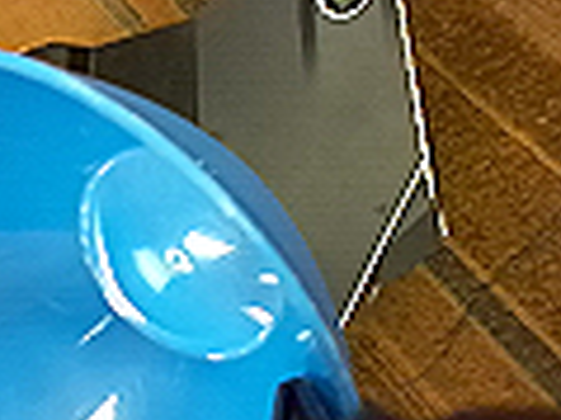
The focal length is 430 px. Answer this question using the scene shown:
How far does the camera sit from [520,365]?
2.155 feet

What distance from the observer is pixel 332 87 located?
1.437 feet

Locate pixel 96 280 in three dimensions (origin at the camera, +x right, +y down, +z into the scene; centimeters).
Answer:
(-8.7, 3.4, 19.7)

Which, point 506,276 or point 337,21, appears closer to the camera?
point 337,21

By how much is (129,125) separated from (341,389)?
85 mm

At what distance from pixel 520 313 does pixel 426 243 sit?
34.3 centimetres

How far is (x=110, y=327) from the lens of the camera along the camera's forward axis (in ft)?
0.654

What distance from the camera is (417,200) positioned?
0.393 meters

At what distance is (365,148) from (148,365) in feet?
0.965

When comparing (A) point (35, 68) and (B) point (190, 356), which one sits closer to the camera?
(A) point (35, 68)

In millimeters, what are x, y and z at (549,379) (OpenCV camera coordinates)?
(389, 248, 648)

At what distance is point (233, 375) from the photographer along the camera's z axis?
0.180 metres

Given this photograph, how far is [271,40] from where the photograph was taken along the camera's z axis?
0.481 meters

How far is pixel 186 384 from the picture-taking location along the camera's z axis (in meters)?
0.187

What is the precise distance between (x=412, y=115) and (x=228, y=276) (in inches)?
11.39

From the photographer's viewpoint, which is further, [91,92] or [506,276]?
[506,276]

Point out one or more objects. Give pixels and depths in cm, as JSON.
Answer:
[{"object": "blue bowl", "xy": [77, 257], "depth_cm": 19.3}]

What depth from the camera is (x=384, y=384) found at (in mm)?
696
